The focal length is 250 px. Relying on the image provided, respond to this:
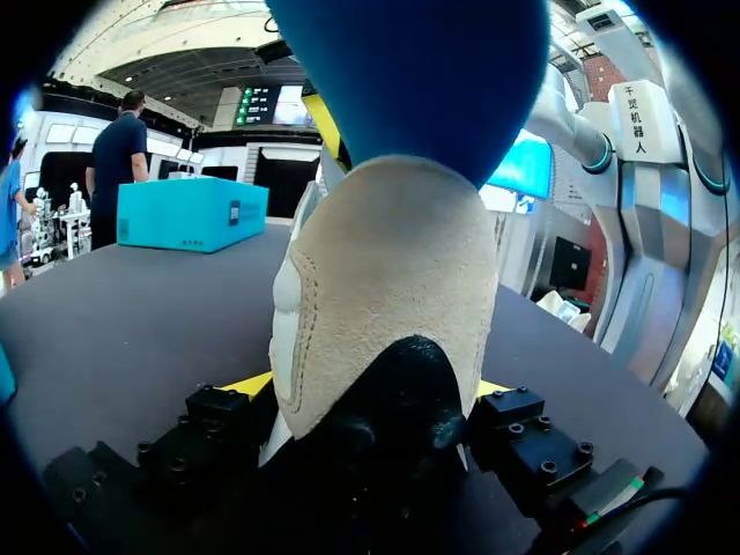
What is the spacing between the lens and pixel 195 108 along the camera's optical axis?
15.686 ft

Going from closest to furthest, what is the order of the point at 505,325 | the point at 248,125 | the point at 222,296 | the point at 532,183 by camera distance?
the point at 222,296, the point at 505,325, the point at 532,183, the point at 248,125

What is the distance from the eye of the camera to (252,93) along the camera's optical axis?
4.97m

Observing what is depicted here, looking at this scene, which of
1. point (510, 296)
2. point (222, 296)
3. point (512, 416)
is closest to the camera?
point (512, 416)

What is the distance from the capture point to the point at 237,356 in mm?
150

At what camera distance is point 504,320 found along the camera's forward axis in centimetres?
30.4

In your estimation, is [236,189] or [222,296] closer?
[222,296]

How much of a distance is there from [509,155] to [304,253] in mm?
1644

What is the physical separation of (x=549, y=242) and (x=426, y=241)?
201.2 centimetres

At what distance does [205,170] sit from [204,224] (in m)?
8.06

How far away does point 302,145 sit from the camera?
611.6 centimetres

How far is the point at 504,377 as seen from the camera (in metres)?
0.17

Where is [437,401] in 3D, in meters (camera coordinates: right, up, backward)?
(0.018, -0.030, -0.055)

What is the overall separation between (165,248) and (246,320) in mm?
350

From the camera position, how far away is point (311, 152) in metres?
6.22

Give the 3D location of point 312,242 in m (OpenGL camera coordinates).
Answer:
(-0.014, 0.011, -0.062)

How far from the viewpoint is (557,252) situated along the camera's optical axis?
1374mm

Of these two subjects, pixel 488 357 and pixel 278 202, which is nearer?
pixel 488 357

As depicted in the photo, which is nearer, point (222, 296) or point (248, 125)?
point (222, 296)

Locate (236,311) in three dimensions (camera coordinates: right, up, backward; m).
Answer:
(-0.127, -0.027, -0.212)

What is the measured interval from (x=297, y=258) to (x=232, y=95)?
28.424 feet

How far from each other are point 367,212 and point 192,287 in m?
0.28

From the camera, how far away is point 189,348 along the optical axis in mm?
140
